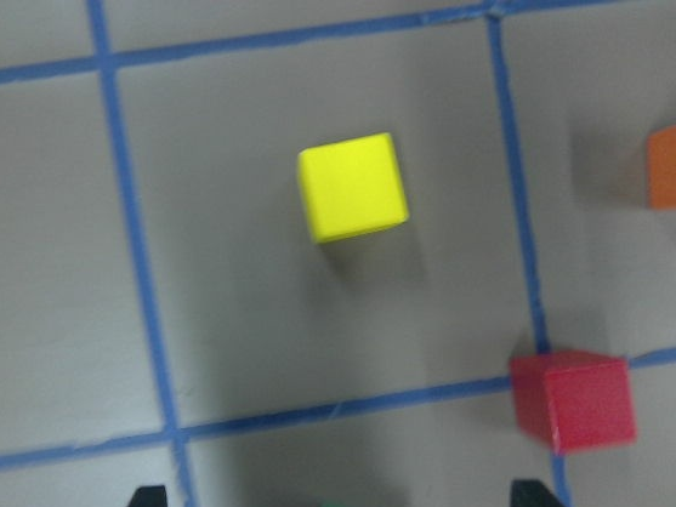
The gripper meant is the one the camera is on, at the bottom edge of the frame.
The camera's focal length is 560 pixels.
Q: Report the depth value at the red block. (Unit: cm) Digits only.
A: 31.4
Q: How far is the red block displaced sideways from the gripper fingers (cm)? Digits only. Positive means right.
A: 14.3
